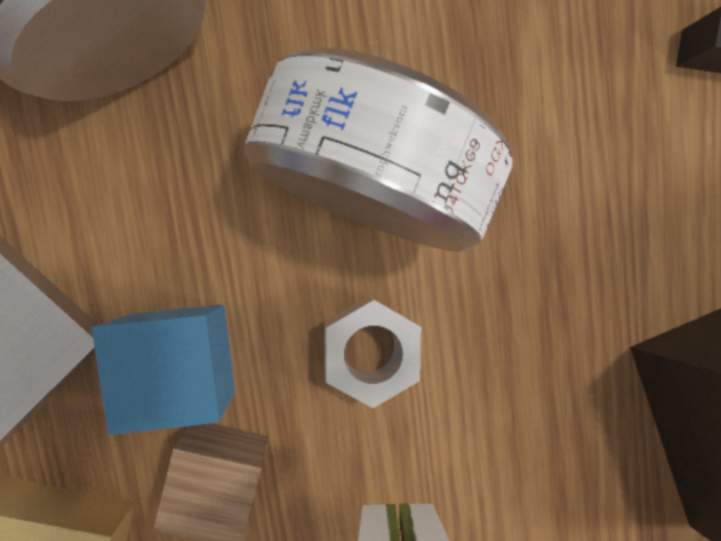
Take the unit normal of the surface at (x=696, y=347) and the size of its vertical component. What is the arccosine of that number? Roughly 90°.
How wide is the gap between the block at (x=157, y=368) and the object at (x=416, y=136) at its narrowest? Roughly 5.3 cm.
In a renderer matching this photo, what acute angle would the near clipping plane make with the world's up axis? Roughly 84°.
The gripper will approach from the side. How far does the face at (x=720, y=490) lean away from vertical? Roughly 0°.
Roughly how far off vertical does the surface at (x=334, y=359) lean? Roughly 90°.
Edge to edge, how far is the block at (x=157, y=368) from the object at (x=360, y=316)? Roughly 4.0 cm.
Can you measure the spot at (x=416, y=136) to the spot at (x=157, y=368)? Roughly 11.7 cm.
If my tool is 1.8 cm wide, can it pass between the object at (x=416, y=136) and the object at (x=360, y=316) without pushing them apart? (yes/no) Yes.
